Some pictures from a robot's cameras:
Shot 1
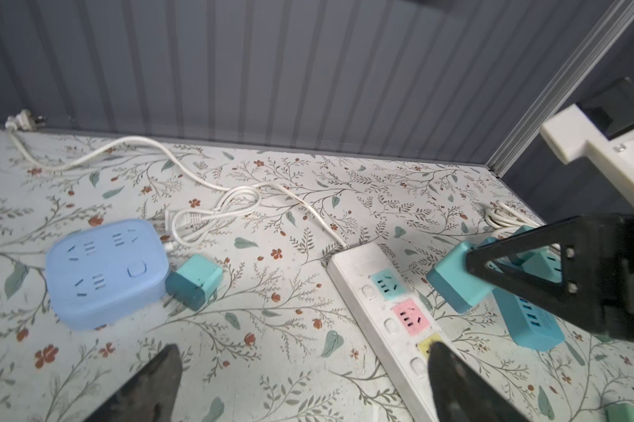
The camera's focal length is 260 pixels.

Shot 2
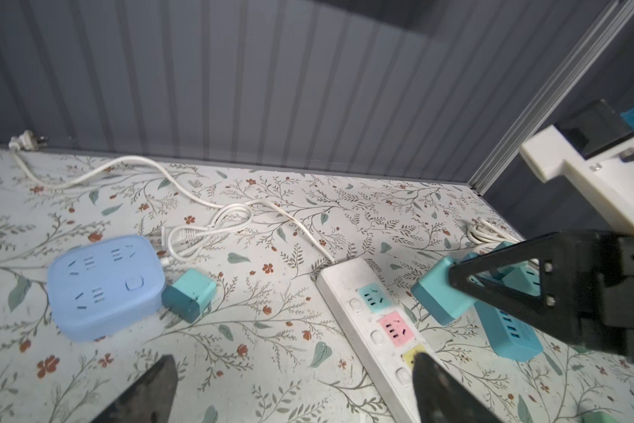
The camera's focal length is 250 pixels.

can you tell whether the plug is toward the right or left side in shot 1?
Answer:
right
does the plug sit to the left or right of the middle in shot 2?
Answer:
right
